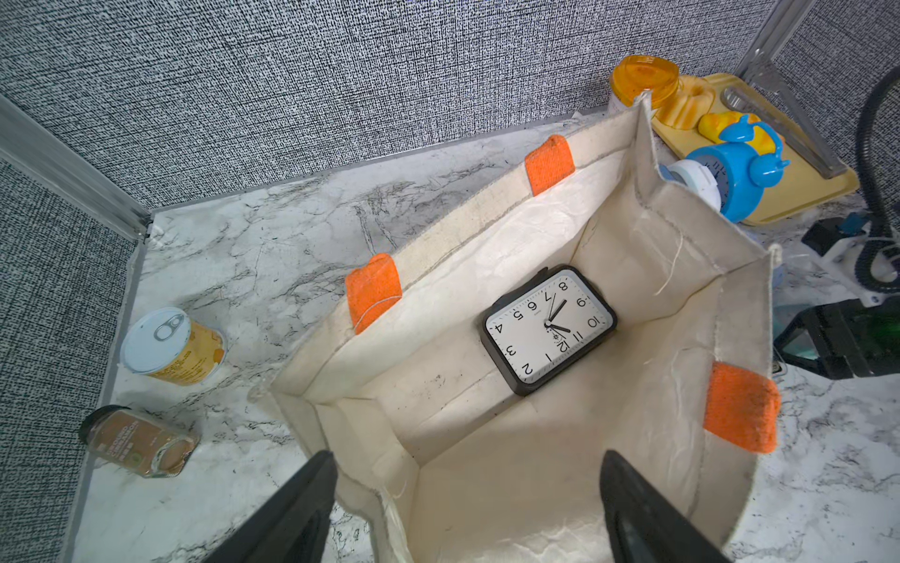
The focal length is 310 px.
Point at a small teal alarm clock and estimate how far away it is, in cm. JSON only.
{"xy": [745, 171], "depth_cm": 39.4}
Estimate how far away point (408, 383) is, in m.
0.368
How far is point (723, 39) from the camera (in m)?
0.596
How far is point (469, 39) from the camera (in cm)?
47.9
